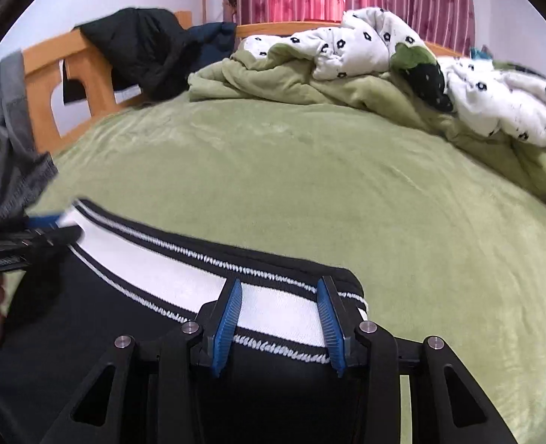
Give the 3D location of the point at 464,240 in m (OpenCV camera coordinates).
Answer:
(0.216, 0.020, 0.195)

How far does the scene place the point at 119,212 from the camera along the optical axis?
24.8 cm

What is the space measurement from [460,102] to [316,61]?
35.8cm

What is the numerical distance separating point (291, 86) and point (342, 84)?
12.9 centimetres

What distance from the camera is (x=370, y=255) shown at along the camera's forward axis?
190 millimetres

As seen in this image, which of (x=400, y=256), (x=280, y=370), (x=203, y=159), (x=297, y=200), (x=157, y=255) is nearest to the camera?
(x=280, y=370)

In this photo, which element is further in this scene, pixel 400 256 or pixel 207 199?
pixel 207 199

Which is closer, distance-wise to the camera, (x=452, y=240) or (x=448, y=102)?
(x=452, y=240)

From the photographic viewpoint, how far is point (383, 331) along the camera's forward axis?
0.07 meters

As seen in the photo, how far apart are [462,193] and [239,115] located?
0.46 meters

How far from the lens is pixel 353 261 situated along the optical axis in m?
0.19

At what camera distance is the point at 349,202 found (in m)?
0.24

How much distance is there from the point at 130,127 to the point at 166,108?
0.505 feet

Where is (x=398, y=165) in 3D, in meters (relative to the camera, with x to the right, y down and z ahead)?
(0.186, -0.085, 0.304)

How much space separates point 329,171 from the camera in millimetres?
288

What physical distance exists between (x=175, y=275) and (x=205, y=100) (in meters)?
0.67

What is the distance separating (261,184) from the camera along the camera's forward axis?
10.77 inches

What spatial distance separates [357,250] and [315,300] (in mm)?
107

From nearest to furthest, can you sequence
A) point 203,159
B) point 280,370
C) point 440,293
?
1. point 280,370
2. point 440,293
3. point 203,159

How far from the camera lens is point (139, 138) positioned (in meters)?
0.44

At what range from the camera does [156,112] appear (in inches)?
23.33

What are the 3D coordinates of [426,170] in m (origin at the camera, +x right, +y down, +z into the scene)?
(0.236, -0.080, 0.296)
